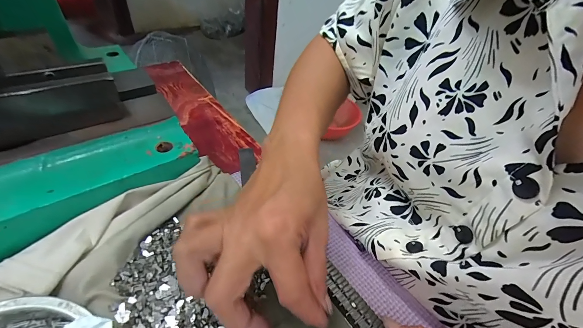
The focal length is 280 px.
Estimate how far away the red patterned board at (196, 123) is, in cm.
40.5
